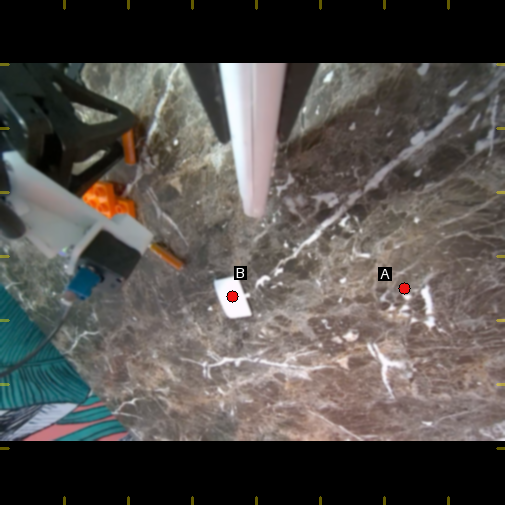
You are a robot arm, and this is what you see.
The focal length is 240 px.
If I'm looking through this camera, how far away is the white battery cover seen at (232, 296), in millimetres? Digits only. 270
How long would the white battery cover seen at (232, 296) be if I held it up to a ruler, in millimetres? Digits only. 48
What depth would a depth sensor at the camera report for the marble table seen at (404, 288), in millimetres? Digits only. 202
